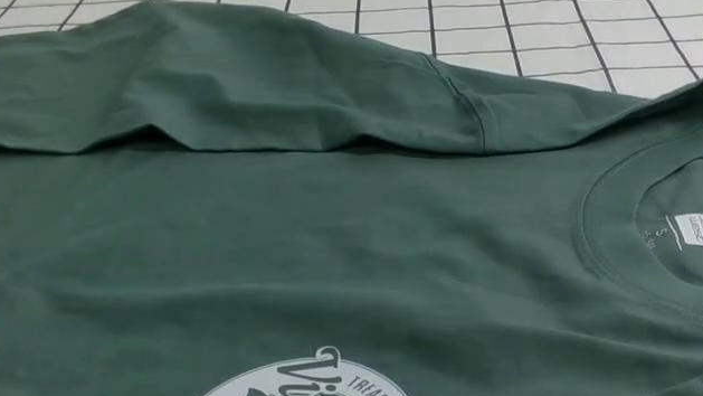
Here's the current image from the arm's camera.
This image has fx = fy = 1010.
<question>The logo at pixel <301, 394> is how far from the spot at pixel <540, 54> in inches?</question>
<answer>Around 12.7 inches.</answer>
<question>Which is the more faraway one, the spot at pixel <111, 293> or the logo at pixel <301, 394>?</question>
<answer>The spot at pixel <111, 293>.</answer>
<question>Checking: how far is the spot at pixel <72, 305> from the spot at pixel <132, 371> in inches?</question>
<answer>Around 2.2 inches.</answer>
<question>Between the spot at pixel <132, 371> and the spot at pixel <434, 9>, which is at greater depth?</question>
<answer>The spot at pixel <434, 9>.</answer>
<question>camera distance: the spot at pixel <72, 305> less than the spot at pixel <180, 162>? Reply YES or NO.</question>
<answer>YES.</answer>
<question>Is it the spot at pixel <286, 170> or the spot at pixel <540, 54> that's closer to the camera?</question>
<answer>The spot at pixel <286, 170>.</answer>
